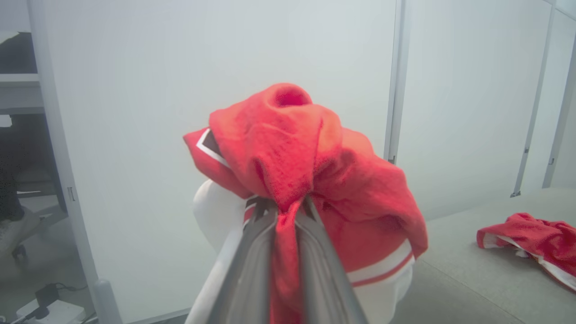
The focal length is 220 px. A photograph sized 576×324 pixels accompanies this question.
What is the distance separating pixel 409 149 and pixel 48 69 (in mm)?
988

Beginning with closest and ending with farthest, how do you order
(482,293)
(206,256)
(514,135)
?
(482,293) < (206,256) < (514,135)

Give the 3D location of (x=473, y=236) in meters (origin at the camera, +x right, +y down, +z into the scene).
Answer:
(0.440, 0.189, 0.502)

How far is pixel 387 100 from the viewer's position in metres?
0.746

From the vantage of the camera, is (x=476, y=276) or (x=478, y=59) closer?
(x=476, y=276)

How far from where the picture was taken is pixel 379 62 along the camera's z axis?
708mm

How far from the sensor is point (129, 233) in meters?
0.524

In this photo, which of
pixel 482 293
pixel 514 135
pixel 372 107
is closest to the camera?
pixel 482 293

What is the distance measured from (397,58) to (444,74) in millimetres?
200

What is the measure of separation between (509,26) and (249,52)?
3.471 ft

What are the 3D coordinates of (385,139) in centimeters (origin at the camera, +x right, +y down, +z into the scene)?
(34.9, -5.8, 77.9)

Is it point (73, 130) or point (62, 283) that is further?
point (62, 283)

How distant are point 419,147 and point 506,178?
0.661 metres

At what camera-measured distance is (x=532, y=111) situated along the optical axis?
1.009 m

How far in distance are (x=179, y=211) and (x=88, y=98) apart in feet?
1.042

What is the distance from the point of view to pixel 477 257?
1.425ft

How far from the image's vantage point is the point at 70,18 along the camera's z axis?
394mm

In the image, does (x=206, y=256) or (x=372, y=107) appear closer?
(x=206, y=256)

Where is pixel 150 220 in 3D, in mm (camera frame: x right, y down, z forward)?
(-335, 160, 538)

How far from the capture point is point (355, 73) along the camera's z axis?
2.233 feet

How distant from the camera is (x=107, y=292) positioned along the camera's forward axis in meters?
0.525

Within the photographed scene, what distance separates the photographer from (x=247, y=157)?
0.088 meters

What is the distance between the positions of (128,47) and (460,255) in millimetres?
818
